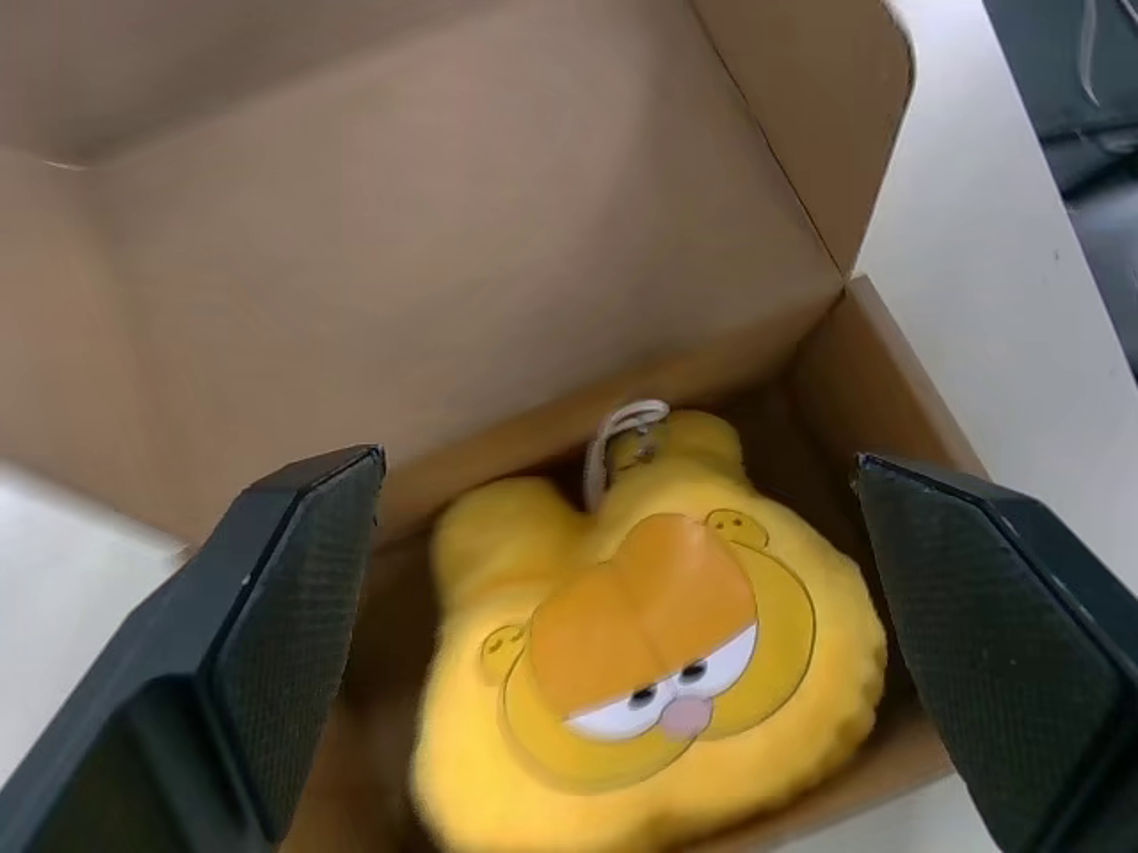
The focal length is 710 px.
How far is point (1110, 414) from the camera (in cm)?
23.0
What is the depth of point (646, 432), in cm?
19.4
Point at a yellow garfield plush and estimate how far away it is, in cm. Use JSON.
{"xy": [658, 665], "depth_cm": 14.8}
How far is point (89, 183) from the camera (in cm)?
21.9
